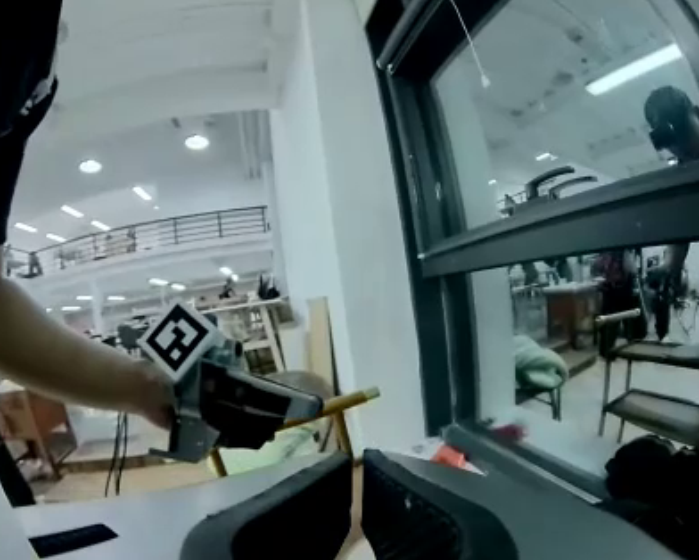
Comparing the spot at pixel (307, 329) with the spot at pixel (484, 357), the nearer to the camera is the spot at pixel (484, 357).
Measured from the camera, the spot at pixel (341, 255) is 87.5 cm away.
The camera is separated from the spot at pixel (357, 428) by 86.7 cm.
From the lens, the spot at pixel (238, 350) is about 29.3 cm away.
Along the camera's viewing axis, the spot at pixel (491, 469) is 64.8 cm out.
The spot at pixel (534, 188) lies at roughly 52.1 cm from the camera.
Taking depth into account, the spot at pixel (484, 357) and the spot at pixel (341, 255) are 68.7 cm apart.
